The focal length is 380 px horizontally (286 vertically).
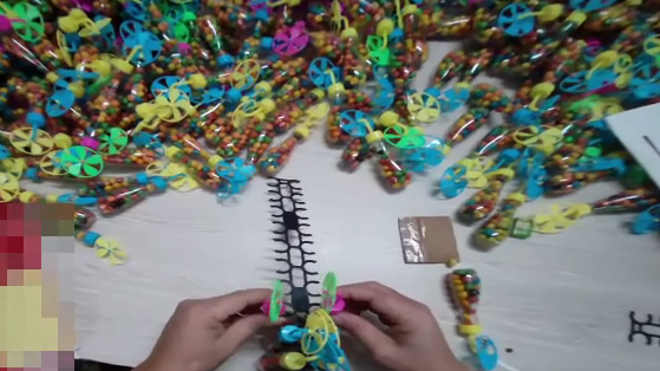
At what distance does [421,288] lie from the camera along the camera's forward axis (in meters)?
0.389

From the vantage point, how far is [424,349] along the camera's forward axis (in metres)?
0.275

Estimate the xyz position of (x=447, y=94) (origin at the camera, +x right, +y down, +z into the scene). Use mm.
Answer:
(123, -125, 521)

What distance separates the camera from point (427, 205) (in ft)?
1.479

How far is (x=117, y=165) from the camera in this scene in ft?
1.364

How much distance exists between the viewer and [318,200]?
0.423 meters

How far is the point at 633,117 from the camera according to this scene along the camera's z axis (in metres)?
0.503

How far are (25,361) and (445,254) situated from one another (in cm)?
45.9

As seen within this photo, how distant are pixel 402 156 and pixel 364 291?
0.236 meters

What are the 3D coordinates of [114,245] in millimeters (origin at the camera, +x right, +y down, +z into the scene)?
(-230, 79, 364)

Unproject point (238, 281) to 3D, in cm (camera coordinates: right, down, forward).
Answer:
(-9.1, 12.9, 36.5)

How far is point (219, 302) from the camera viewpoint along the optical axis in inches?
10.15

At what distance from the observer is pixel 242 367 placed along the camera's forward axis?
31.7 cm

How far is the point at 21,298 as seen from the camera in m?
0.404
